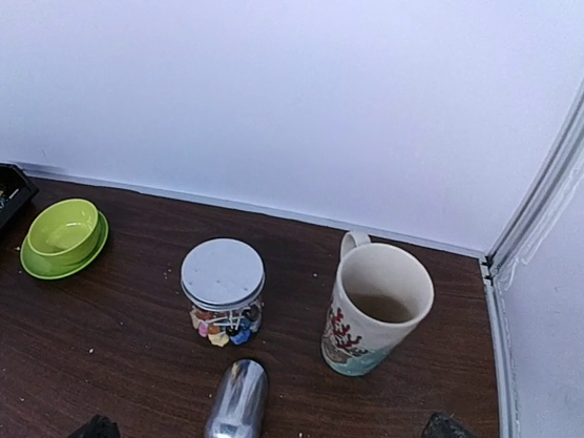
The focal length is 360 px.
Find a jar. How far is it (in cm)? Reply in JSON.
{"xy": [223, 268], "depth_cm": 36.1}
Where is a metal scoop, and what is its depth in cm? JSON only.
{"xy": [234, 420], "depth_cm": 31.8}
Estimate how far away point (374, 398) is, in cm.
36.9
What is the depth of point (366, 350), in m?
0.320
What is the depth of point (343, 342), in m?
0.333
